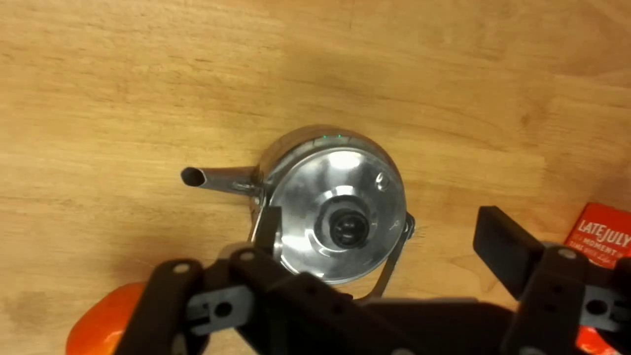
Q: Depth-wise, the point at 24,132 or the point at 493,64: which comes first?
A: The point at 24,132
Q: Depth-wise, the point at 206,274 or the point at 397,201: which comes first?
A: The point at 206,274
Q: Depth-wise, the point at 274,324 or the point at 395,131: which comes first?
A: The point at 274,324
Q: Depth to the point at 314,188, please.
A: 20cm
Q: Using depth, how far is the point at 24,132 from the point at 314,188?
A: 22cm
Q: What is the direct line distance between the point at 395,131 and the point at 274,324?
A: 25cm
